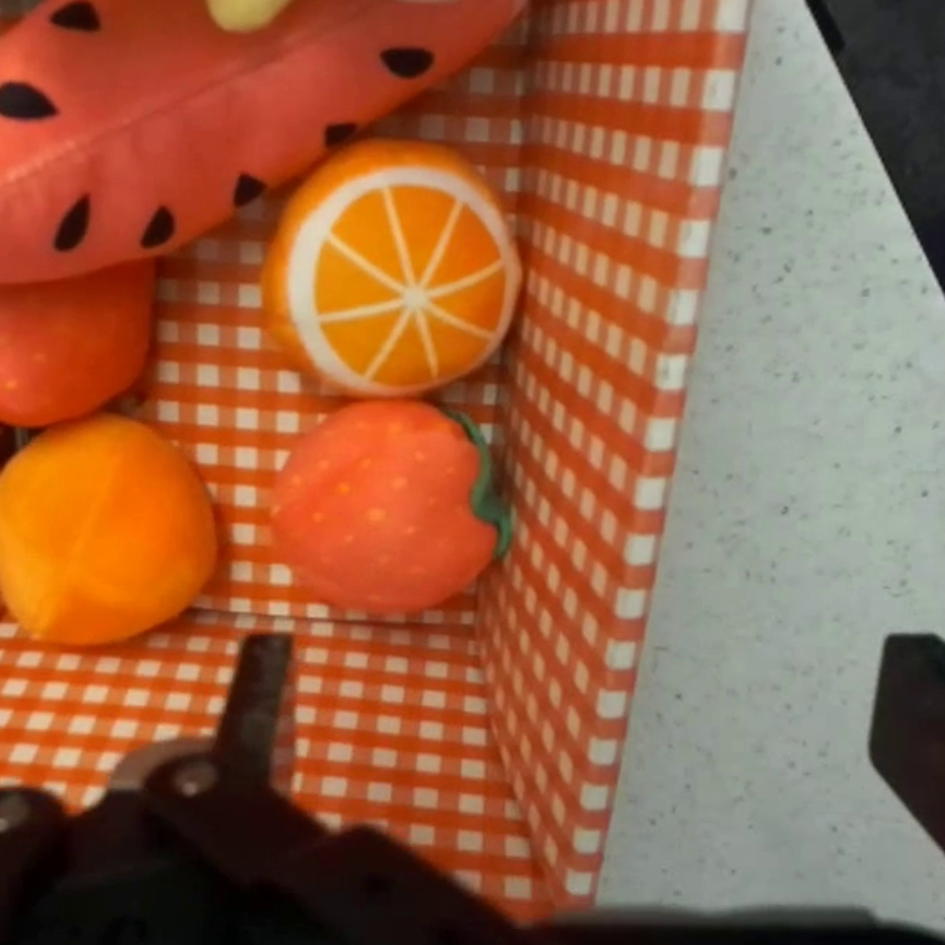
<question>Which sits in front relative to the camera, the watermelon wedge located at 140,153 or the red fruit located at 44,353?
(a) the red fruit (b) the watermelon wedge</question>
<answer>(b) the watermelon wedge</answer>
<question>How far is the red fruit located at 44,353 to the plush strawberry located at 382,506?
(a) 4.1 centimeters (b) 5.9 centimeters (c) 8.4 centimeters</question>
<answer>(c) 8.4 centimeters</answer>
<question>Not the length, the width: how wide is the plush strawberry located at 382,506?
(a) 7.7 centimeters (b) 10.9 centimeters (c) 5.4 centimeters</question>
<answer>(c) 5.4 centimeters</answer>
